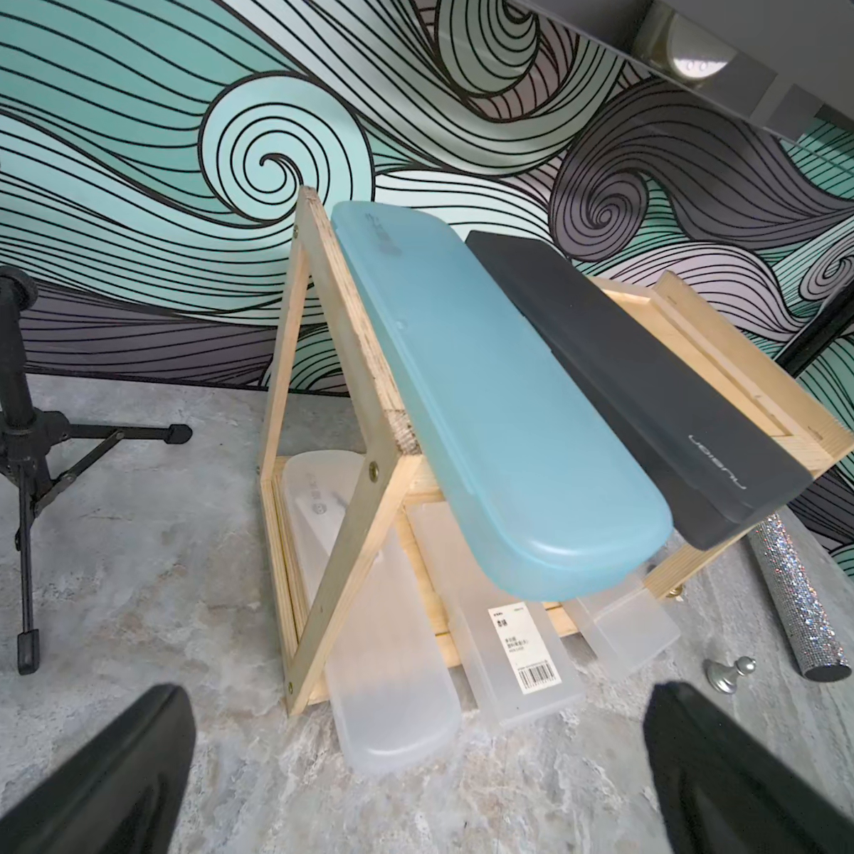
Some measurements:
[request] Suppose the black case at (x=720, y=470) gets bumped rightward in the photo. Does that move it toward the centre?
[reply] no
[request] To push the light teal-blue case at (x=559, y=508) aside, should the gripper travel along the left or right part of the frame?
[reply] right
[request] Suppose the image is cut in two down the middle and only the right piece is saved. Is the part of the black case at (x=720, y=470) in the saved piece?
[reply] yes
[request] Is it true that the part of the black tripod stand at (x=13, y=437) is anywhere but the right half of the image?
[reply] yes
